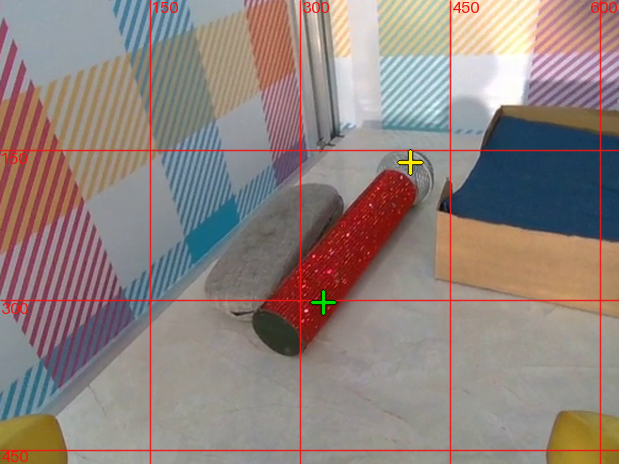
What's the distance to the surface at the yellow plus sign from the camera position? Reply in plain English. Its depth is about 16.3 in.
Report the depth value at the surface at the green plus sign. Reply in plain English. 12.1 in from the camera.
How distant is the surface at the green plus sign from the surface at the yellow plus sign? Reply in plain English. About 6.6 in.
